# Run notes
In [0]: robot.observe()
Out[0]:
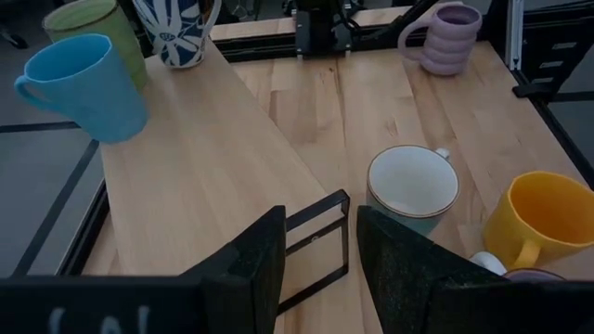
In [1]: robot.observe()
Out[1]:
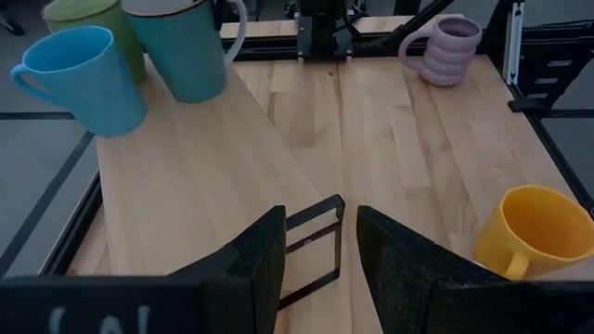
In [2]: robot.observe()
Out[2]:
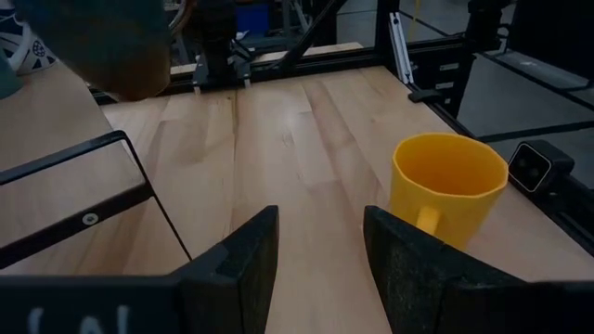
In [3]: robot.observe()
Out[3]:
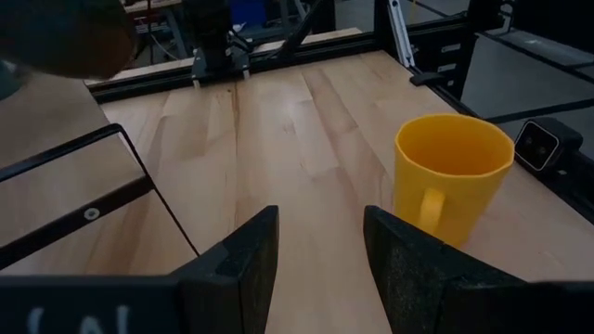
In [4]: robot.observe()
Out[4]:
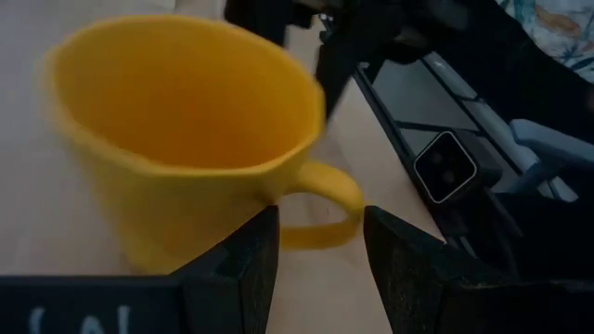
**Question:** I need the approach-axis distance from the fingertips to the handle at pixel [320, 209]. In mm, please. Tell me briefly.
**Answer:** About 86 millimetres.

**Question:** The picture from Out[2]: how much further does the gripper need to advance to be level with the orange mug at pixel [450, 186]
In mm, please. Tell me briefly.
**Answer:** Estimated 178 millimetres.

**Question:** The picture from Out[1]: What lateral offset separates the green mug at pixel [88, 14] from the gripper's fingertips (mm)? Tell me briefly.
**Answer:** That's 256 millimetres to the left.

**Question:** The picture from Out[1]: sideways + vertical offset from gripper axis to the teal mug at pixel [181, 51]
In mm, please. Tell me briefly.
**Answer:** Adjust 142 millimetres to the left and 66 millimetres up.

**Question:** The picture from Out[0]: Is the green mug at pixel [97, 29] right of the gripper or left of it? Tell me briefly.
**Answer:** Left.

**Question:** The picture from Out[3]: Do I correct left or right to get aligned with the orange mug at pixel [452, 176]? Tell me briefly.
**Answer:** Right.

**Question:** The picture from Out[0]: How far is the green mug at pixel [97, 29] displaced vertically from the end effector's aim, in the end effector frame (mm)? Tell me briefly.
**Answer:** Around 92 millimetres up, I think.

